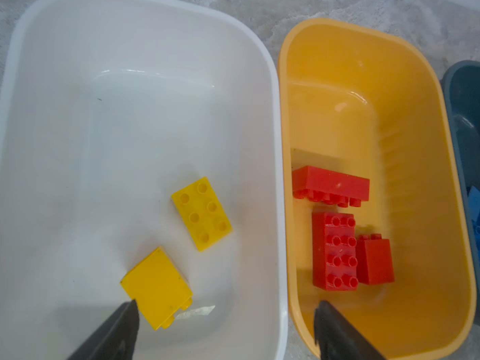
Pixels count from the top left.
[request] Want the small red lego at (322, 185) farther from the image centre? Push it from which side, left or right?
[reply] Left
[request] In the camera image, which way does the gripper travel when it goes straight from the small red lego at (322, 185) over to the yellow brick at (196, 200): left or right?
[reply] Left
